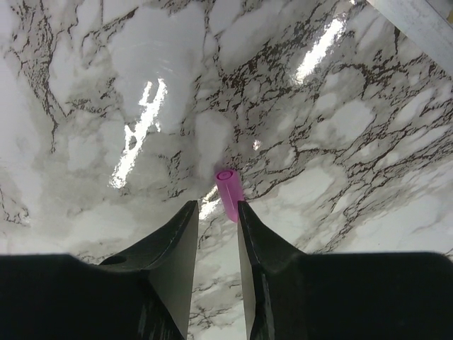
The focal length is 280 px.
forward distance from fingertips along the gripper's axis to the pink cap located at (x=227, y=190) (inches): 0.4
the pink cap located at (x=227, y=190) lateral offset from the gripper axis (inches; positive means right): 0.2
